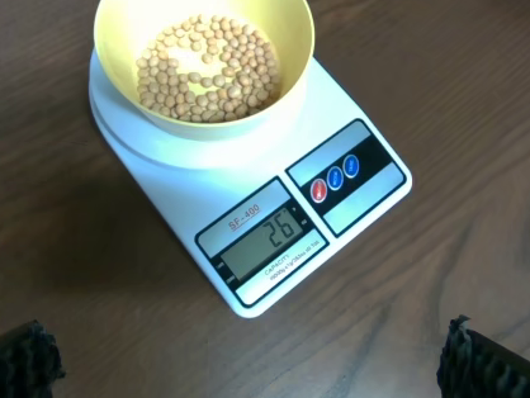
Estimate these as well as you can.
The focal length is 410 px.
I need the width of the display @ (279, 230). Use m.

My estimate is 0.019 m.

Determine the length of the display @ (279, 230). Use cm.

Around 5.0 cm, longest side.

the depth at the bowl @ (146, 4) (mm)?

Roughly 248 mm from the viewpoint.

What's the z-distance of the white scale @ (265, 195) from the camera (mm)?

The camera is 263 mm from the white scale @ (265, 195).

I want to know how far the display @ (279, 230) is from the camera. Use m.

It's about 0.260 m away.

